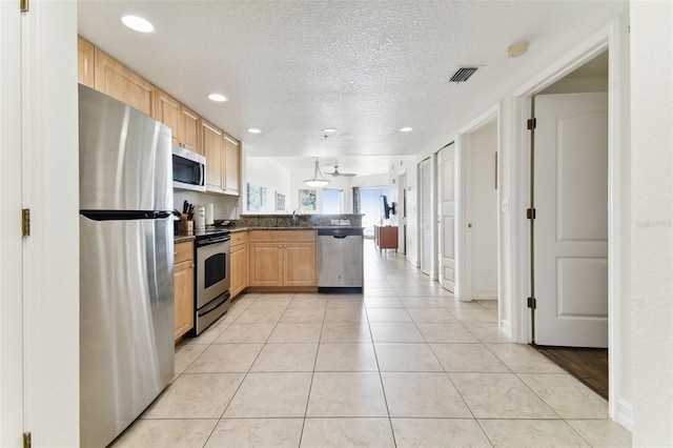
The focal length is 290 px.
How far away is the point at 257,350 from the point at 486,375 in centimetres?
173

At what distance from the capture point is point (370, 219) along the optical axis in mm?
12055

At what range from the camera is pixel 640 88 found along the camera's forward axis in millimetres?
749

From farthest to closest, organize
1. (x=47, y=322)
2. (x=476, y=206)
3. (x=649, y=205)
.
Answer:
1. (x=476, y=206)
2. (x=47, y=322)
3. (x=649, y=205)

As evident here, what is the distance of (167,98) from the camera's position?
108 inches

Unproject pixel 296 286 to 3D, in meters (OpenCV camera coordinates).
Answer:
(-0.58, 0.90, 4.16)

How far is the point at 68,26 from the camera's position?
1.10 m

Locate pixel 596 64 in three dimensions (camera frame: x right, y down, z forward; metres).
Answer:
(2.09, -1.28, 2.32)

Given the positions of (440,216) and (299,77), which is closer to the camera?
(299,77)

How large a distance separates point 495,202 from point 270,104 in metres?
2.94

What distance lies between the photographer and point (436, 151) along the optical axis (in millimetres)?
4480

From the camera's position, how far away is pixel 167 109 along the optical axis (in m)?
2.74

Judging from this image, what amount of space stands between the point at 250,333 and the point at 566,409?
238 cm

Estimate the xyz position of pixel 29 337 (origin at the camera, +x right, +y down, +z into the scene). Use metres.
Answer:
(-1.04, 0.38, 0.98)

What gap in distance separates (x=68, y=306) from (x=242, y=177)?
3.64 meters

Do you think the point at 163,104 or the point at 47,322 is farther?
the point at 163,104

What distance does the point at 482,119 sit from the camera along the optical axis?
3.04m

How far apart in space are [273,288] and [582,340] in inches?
136

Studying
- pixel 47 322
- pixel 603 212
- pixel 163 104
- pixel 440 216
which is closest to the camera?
pixel 47 322

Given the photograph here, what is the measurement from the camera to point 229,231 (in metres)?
3.39

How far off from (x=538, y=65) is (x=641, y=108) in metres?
1.84

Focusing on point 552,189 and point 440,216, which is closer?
point 552,189

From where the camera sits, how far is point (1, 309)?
907 mm
